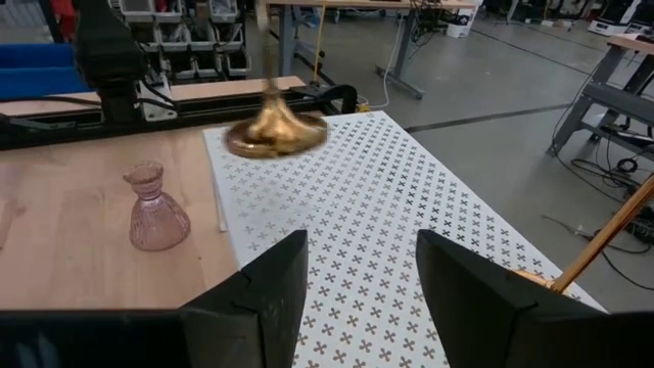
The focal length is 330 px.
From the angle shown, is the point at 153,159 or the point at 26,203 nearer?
the point at 26,203

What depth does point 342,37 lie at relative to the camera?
4101 millimetres

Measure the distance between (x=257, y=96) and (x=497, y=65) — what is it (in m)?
4.033

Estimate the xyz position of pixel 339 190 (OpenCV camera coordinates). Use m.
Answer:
(0.010, 0.004, 0.284)

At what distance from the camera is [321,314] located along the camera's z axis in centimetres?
19.3

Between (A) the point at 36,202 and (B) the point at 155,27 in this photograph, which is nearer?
(A) the point at 36,202

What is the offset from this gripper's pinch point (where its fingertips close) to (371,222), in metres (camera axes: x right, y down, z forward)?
(0.023, 0.010, 0.149)

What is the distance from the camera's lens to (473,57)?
13.207ft

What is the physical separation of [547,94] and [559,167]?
147.1 centimetres

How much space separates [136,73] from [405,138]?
427 mm

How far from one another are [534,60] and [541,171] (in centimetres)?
278.8

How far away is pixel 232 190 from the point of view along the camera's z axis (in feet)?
0.881

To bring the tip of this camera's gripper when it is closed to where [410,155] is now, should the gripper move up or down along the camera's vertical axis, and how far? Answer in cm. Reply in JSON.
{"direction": "up", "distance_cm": 4.9}

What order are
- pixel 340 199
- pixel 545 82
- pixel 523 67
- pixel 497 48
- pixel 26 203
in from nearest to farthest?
pixel 340 199
pixel 26 203
pixel 545 82
pixel 523 67
pixel 497 48

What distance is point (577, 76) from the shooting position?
12.743 feet

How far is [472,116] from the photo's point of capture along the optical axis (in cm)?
274.4

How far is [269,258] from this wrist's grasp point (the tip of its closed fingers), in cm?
3.7

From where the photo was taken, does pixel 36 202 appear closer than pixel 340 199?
No

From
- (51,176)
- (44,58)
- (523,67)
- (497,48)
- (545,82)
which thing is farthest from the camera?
(497,48)

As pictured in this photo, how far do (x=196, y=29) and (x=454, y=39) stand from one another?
380.1 cm

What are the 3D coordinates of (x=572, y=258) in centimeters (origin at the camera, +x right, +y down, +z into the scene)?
(120.1, 35.7, 160.9)

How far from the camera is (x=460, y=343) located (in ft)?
0.254

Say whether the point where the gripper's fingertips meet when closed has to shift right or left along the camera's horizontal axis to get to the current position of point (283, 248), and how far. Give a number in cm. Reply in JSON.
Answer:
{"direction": "left", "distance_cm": 2.3}

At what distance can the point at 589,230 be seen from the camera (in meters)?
1.783

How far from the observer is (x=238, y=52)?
6.899 ft

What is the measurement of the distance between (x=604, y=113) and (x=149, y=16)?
3.004 meters

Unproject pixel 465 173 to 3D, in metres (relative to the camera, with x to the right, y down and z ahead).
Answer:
(0.865, -0.077, 2.082)
